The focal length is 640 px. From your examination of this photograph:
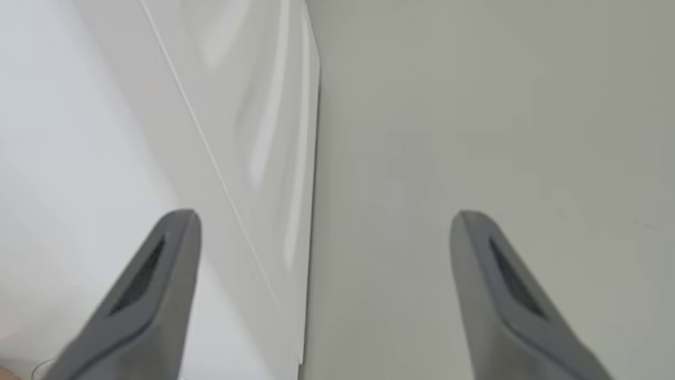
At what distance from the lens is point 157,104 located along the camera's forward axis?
26.0 cm

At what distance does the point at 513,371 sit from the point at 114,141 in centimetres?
19.7

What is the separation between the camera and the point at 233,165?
13.92 inches

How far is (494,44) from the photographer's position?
0.68m

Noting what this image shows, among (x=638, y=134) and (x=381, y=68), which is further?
(x=381, y=68)

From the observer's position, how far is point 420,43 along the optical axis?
0.71 m

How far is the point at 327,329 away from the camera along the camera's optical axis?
503 millimetres

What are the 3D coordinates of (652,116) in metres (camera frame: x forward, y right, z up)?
(0.574, 0.281, 0.066)

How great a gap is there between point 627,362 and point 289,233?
0.24 m

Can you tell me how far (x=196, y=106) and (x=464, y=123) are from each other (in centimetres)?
36.9

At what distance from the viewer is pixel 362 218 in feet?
1.86

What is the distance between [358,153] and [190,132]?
33.6 cm

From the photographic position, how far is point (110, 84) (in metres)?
0.23

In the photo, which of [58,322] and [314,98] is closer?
[58,322]

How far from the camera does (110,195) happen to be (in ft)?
0.88

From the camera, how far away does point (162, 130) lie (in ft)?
0.87

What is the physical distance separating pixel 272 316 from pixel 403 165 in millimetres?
237

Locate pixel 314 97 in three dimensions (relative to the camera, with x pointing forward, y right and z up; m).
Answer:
(0.645, -0.023, 0.096)

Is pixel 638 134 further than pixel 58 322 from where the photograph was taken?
Yes

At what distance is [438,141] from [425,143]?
12 millimetres

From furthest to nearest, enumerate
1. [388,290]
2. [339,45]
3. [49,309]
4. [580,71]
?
1. [339,45]
2. [580,71]
3. [388,290]
4. [49,309]

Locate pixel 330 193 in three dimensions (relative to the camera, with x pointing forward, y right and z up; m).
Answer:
(0.591, -0.007, -0.003)

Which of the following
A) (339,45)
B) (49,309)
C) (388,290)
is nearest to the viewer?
(49,309)
